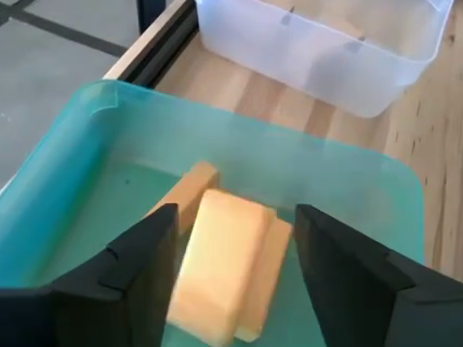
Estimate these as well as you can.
Query: Could you work out how far sideways the hand has to go to line up with the teal bin @ x=78, y=179?
Result: Roughly 0.090 m left for the teal bin @ x=78, y=179.
Query: Distance the end effector must still advance to come level with the teal bin @ x=78, y=179?
Result: 0.097 m ahead.
